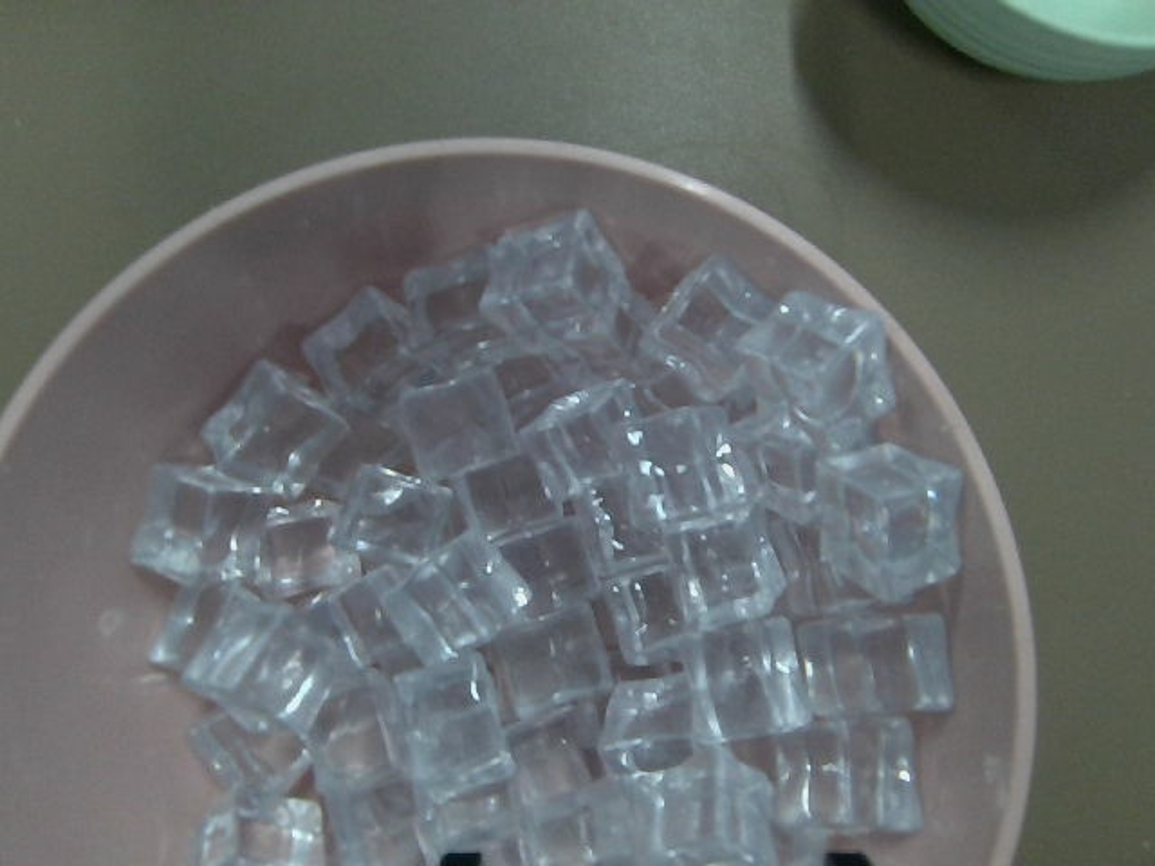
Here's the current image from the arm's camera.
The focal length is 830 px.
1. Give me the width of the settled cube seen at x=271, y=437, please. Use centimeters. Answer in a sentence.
The real-world width of the settled cube seen at x=271, y=437 is close to 2.5 cm.
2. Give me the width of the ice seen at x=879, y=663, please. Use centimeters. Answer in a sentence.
The real-world width of the ice seen at x=879, y=663 is close to 3.0 cm.
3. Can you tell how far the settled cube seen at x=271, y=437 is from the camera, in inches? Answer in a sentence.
In camera coordinates, the settled cube seen at x=271, y=437 has a depth of 7.8 in.
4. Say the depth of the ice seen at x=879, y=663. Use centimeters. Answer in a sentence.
In this image, the depth of the ice seen at x=879, y=663 is roughly 18.5 cm.
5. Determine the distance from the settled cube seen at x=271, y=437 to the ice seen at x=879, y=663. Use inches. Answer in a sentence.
The settled cube seen at x=271, y=437 and the ice seen at x=879, y=663 sit about 5.8 in from each other.
